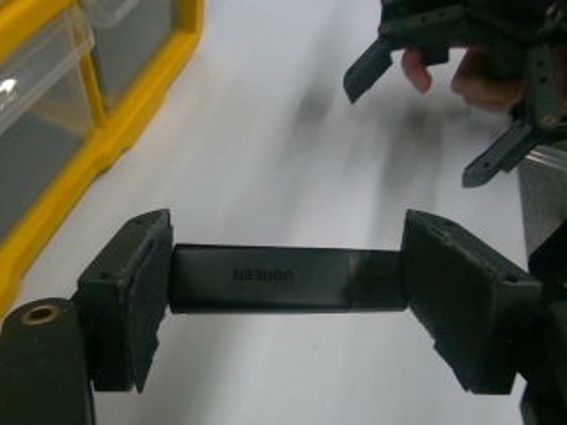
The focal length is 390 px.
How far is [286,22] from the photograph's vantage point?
378 mm

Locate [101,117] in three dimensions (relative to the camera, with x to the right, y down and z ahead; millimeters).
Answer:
(-110, -57, 224)

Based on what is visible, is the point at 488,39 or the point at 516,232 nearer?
the point at 488,39

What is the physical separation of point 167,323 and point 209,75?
0.680 ft

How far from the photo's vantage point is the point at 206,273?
8.8 centimetres

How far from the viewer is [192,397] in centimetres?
19.0

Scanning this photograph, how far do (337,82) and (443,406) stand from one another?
259 mm

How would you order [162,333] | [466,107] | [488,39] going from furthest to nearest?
1. [466,107]
2. [488,39]
3. [162,333]

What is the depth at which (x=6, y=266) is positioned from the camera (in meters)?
0.176

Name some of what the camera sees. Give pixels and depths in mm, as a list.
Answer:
- black UGREEN block [287,278]: 88 mm

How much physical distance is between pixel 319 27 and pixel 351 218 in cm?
22.0

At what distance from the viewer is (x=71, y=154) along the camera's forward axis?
0.212 m

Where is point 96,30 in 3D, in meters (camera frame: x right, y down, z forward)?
(-0.095, -0.092, 0.187)

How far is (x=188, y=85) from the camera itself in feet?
1.001

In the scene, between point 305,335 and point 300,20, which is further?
point 300,20

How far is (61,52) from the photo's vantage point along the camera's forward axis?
6.25 inches

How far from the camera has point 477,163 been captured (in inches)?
8.53

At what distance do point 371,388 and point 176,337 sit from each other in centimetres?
10.9
